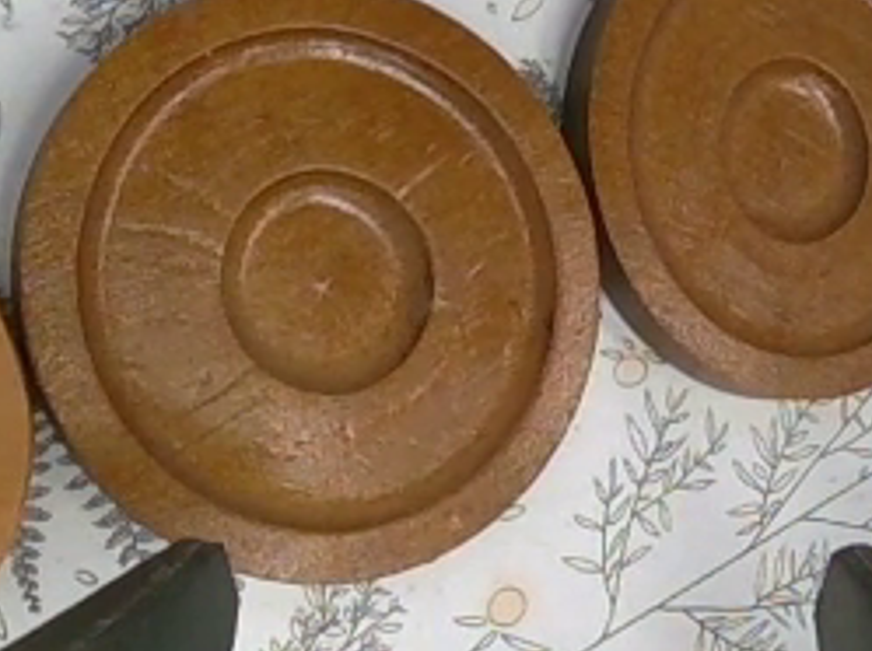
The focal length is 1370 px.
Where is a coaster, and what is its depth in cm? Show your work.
Position in the image: (309, 274)
Edges: (19, 280), (597, 280)
Size in the image = 597 - 19 = 578 px
Physical size ≈ 10.7 cm
Depth = focal length · physical size / size in the image = 1370 · 10.7 / 578 = 25.4 cm
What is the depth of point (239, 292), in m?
0.242
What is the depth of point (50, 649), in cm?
10.9
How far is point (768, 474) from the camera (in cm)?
30.6
